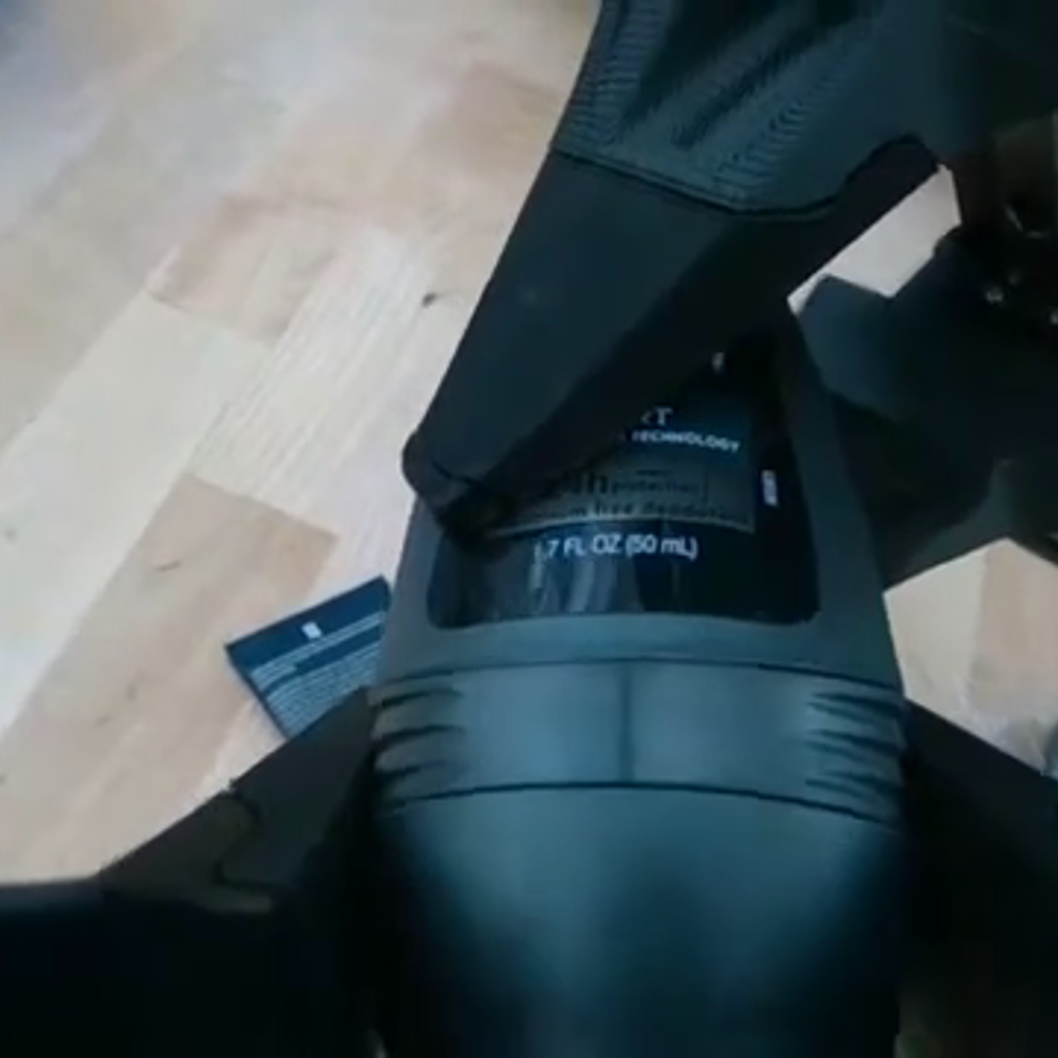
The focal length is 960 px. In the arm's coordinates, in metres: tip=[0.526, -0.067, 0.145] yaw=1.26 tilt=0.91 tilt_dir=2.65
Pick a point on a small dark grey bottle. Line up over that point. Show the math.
Small dark grey bottle: at (630, 559)
Where the gripper would land: (619, 705)
Offset right in the image ≈ -0.009 m
Offset up in the image ≈ 0.000 m
Image right, in the arm's axes = (cos(yaw), sin(yaw)) = (cos(1.26), sin(1.26)) = (0.306, 0.952)
Image up, in the arm's axes = (-sin(yaw), cos(yaw)) = (-0.952, 0.306)
Move = offset right × image right + offset up × image up = -0.009 × (0.306, 0.952) + 0.000 × (-0.952, 0.306) = (-0.003, -0.009) m
Target = tip + move = (0.526, -0.067) + (-0.003, -0.009) = (0.523, -0.076) m
Distance to move = √((-0.003)² + (-0.009)²) = 0.009 m
Lined up before the move (within 0.02 m)? 0.009 < 0.02, so yes
